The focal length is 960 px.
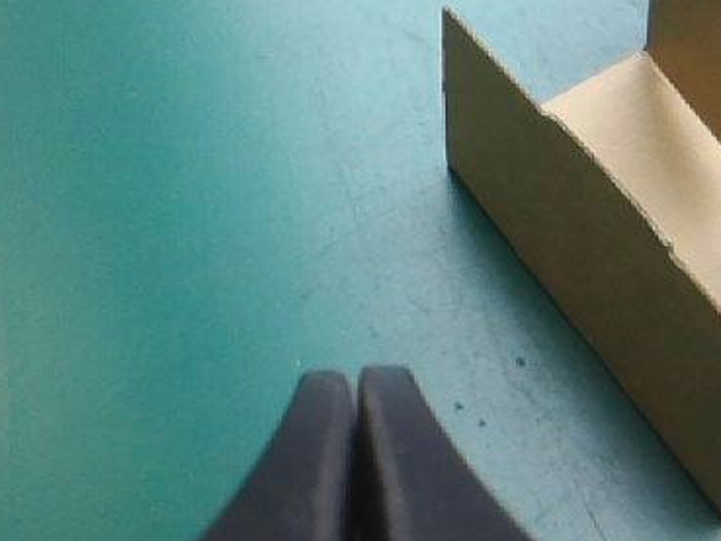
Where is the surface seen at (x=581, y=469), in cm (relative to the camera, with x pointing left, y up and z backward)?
(-7.9, -7.1, -35.6)

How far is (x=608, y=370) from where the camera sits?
370mm

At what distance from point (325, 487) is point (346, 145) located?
0.346 metres

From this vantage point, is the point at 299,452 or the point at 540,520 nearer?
the point at 299,452

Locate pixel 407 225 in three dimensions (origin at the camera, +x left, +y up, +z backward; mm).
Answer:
(-20, 19, -406)

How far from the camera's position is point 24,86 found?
462 mm

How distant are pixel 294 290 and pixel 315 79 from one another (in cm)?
10.9

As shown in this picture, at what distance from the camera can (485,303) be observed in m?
0.387

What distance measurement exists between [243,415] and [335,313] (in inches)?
2.11

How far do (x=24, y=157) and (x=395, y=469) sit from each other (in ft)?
1.285

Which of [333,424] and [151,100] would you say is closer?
[333,424]

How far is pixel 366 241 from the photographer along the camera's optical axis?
405 mm

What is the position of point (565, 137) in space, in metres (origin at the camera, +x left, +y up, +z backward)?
(-0.064, 0.041, -0.300)

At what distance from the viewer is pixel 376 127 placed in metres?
0.430

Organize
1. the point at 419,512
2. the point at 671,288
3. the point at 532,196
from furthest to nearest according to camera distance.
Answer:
1. the point at 532,196
2. the point at 671,288
3. the point at 419,512

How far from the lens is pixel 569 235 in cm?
33.9

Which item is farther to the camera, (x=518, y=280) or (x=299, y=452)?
(x=518, y=280)

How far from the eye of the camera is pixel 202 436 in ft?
1.234

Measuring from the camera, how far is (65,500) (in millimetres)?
371

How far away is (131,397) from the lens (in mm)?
386

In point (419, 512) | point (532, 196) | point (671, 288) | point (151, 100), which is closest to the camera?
point (419, 512)

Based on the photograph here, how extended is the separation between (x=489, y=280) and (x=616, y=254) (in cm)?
8.5

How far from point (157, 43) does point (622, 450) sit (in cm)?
28.2
